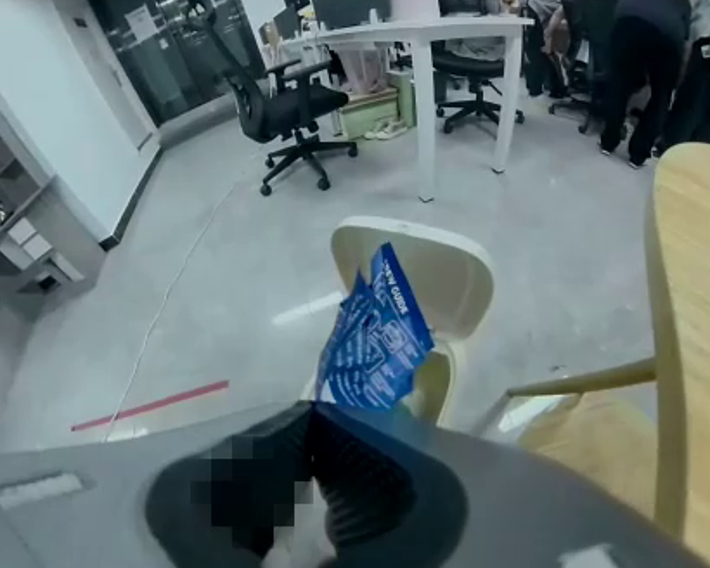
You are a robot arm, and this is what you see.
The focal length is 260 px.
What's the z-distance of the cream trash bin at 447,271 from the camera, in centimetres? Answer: 24.9 cm
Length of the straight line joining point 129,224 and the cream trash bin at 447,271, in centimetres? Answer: 251.8 cm
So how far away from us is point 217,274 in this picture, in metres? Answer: 1.138 m
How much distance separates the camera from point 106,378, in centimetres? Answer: 84.5 cm
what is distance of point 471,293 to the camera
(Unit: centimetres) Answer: 26.2 cm
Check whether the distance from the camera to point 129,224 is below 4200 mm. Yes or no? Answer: yes
